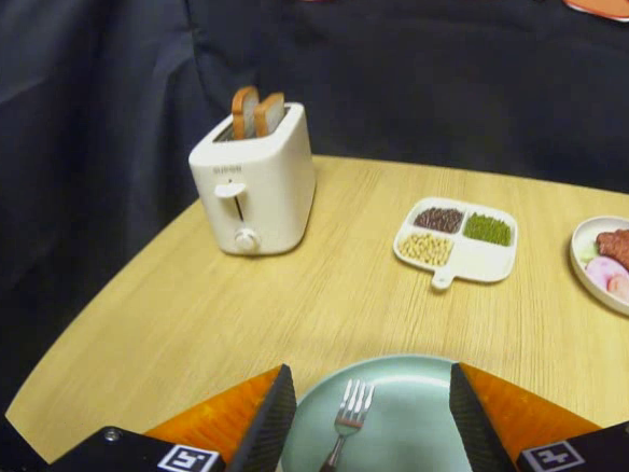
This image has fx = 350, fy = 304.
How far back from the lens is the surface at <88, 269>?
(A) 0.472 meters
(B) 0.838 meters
B

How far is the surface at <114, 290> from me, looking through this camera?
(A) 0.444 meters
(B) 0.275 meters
A

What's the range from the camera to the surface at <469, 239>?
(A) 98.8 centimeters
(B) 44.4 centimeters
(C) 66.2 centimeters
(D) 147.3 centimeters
B

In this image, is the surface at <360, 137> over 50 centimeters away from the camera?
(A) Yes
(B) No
A

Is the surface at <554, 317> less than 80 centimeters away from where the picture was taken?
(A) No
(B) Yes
B

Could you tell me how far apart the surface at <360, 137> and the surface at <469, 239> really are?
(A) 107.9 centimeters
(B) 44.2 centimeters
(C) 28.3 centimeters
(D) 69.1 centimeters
B

